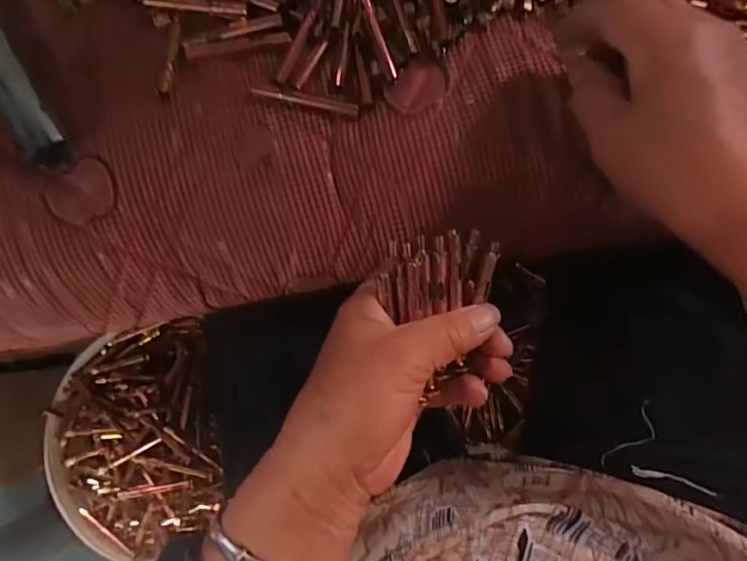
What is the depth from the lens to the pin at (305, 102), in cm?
28.0
